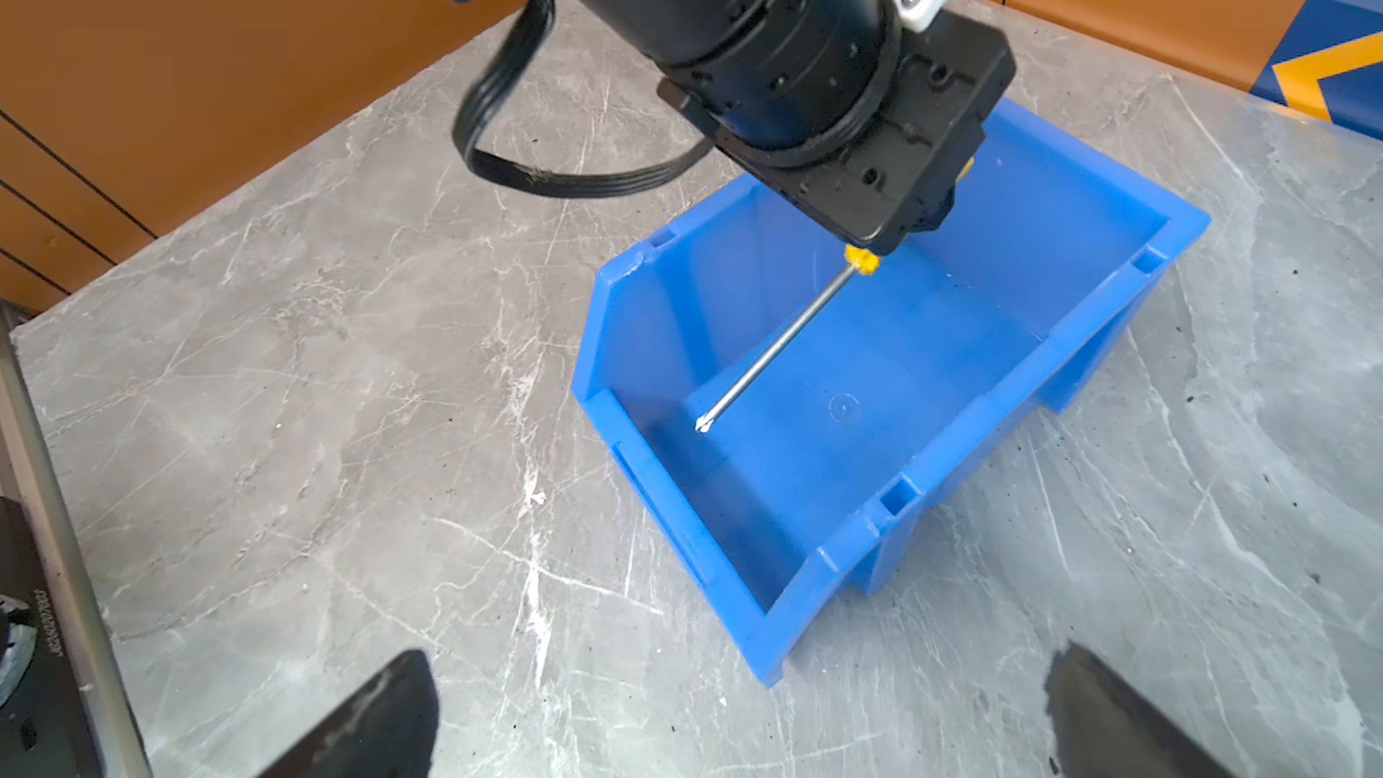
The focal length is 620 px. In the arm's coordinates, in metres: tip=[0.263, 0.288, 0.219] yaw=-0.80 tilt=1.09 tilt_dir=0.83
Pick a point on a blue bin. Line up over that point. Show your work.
Blue bin: at (986, 318)
Where the gripper would land: (794, 750)
Gap right in the image ≈ 0.124 m
Gap up in the image ≈ 0.198 m
Image right, in the arm's axes = (cos(yaw), sin(yaw)) = (cos(-0.80), sin(-0.80)) = (0.697, -0.717)
Image up, in the arm's axes = (-sin(yaw), cos(yaw)) = (0.717, 0.697)
Move = gap right * image right + gap up * image up = 0.124 * (0.697, -0.717) + 0.198 * (0.717, 0.697) = (0.228, 0.049) m
Target = tip + move = (0.263, 0.288) + (0.228, 0.049) = (0.491, 0.337) m
Length of the move = sqrt(0.228^2 + 0.049^2) = 0.233 m
Lined up to begin with (within 0.02 m)? 0.233 >= 0.02, so no
